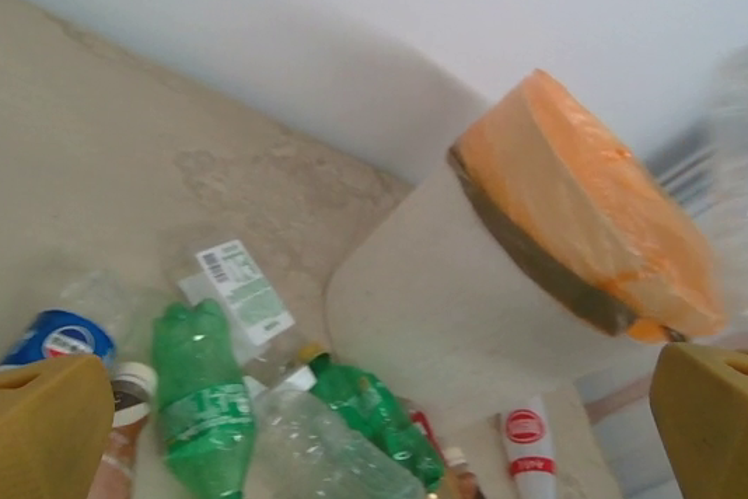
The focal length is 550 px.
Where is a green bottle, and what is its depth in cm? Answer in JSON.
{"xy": [206, 424], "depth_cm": 35.3}
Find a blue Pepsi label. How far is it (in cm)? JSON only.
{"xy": [58, 332], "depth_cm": 32.7}
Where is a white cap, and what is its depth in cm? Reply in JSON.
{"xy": [135, 373], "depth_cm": 36.8}
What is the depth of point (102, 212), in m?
0.47
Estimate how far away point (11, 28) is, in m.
0.53
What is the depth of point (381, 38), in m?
0.70
